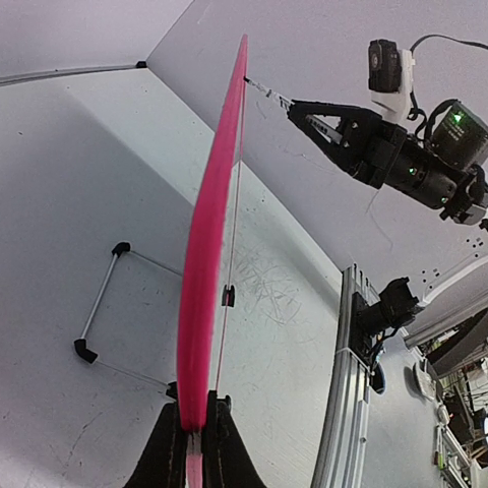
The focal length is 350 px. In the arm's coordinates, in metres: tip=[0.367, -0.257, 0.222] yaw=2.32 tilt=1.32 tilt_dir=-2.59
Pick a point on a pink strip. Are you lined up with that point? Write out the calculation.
Pink strip: pixel (200, 268)
Where the gripper would land if lowered straight down: (34, 462)
Error right in the picture ≈ -0.030 m, ignoring height (the point only appears right of the landing spot because of the viewpoint)
Error up in the picture ≈ 0.013 m
Picture right, in the arm's axes = (cos(yaw), sin(yaw)) = (cos(2.32), sin(2.32)) = (-0.681, 0.732)
Picture up, in the arm's axes = (-sin(yaw), cos(yaw)) = (-0.732, -0.681)
Move = error right · picture right + error up · picture up = -0.030 · (-0.681, 0.732) + 0.013 · (-0.732, -0.681) = (0.011, -0.031) m
Target = tip + move = (0.367, -0.257) + (0.011, -0.031) = (0.378, -0.288) m
Distance to move = √(0.011² + (-0.031)²) = 0.033 m
Lined up (within 0.02 m)? 0.033 ≥ 0.02, so no
